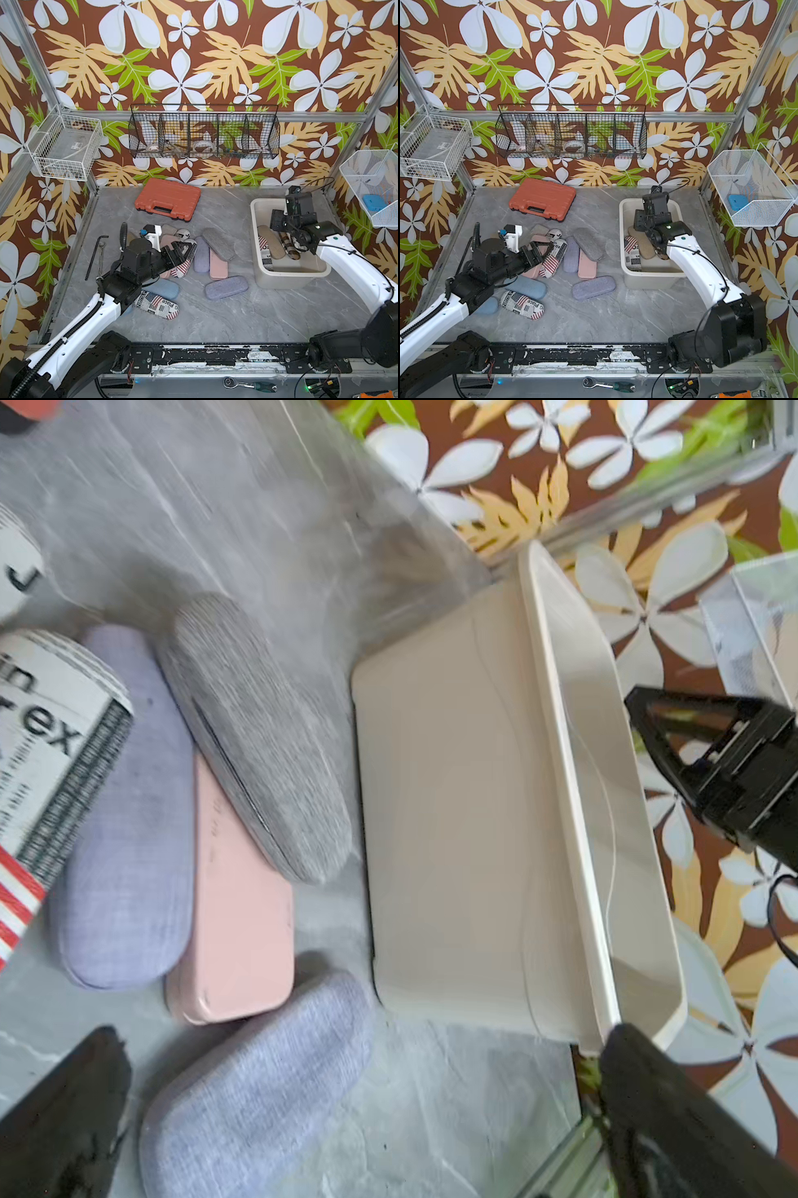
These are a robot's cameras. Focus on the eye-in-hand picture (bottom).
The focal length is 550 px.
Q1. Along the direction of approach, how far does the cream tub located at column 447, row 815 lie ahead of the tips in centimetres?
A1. 25.7 cm from the fingertips.

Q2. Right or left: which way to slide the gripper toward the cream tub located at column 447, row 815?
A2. right

